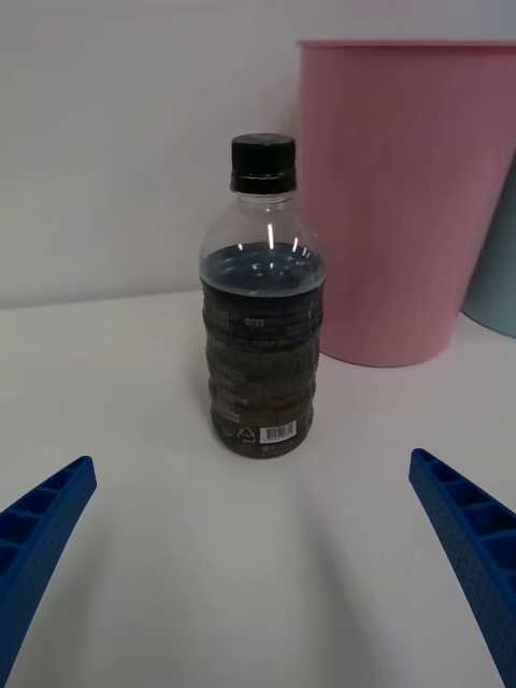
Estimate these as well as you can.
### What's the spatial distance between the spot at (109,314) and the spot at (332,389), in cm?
23.3 cm

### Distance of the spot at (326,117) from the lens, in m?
0.262 m

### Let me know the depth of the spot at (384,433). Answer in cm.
28.2 cm

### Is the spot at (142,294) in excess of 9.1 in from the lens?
Yes

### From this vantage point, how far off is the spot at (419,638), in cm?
17.8 cm

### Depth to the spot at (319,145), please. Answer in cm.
27.5 cm

